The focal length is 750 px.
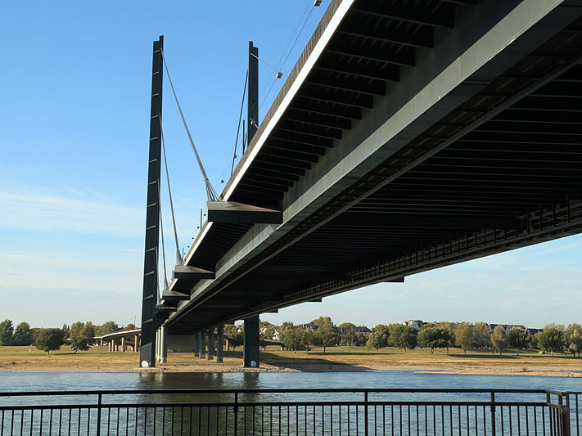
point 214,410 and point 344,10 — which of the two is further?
point 214,410

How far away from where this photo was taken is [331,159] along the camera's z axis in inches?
707

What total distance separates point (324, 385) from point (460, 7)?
2466 inches

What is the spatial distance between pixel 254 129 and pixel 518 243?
631 inches

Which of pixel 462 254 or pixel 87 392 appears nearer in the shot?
pixel 87 392

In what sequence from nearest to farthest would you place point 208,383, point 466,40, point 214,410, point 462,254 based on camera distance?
point 466,40
point 462,254
point 214,410
point 208,383

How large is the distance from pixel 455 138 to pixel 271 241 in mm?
14481

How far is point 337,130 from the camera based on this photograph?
16.8m

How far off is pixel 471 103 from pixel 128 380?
6689 centimetres

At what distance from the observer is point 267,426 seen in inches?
1345

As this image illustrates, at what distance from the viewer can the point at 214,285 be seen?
148ft

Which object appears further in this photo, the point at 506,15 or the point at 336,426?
the point at 336,426

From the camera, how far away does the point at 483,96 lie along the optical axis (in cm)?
1108

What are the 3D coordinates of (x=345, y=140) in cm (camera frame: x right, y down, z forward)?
(122, -173, 1657)

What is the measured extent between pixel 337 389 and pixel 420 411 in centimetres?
3243

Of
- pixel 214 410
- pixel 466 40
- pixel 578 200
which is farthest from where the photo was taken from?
pixel 214 410

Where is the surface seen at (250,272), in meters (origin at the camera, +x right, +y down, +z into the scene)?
(-2.21, 3.02, 41.08)

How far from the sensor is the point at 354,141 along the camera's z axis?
15.9 meters

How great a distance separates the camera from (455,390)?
40.6ft

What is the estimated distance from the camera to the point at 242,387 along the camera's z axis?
210 ft

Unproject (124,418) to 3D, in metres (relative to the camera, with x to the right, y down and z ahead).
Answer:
(-8.19, 9.88, 36.81)

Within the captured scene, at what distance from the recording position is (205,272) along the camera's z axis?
143 ft

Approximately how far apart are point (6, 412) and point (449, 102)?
36772mm
